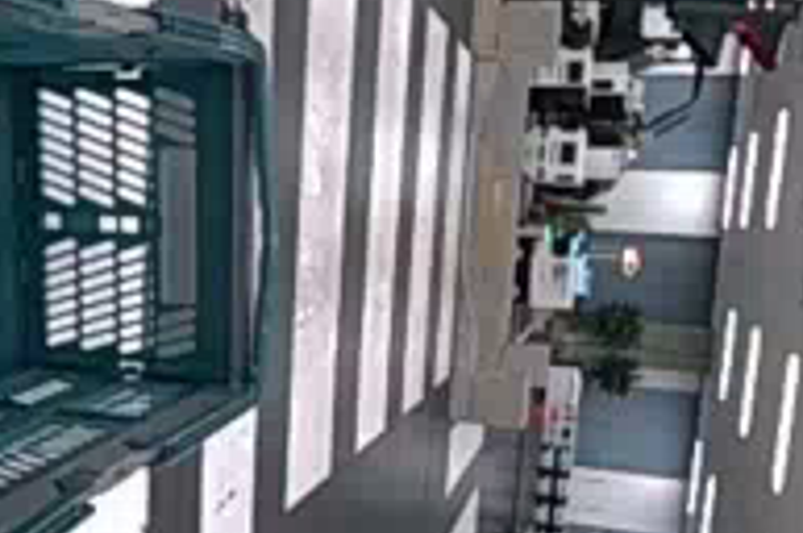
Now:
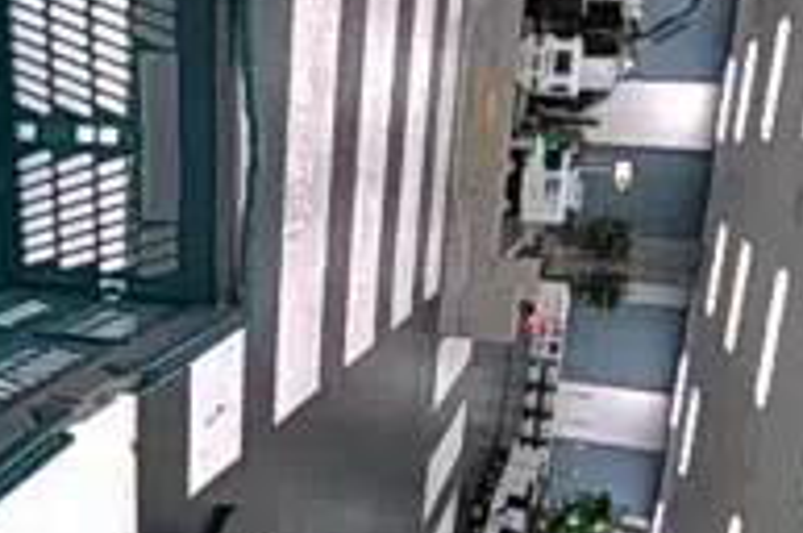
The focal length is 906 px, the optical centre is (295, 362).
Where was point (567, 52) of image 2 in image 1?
[572, 143]
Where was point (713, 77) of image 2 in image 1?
[715, 166]
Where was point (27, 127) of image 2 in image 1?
[52, 217]
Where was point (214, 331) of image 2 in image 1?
[230, 408]
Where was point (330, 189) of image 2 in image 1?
[341, 276]
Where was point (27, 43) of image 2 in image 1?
[54, 140]
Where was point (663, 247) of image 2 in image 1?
[673, 333]
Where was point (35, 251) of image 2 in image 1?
[58, 333]
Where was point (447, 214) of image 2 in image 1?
[456, 300]
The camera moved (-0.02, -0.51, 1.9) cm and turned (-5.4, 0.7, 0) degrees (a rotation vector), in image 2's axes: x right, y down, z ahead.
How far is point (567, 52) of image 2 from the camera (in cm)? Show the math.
Same point in image 1: (572, 143)
Lens distortion: small
Without the rotation = (572, 143) rotated by (5.4, -0.7, 0) degrees = (567, 51)
Parallax in y = 51 - 52 = -1 px, too small to triangulate
Depth ~ 846.7 cm
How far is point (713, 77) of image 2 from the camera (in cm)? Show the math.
Same point in image 1: (715, 166)
Lens distortion: small
Without the rotation = (715, 166) rotated by (5.4, -0.7, 0) degrees = (712, 76)
Parallax in x = 712 - 713 = -1 px, too small to triangulate
Depth ~ 1267.1 cm
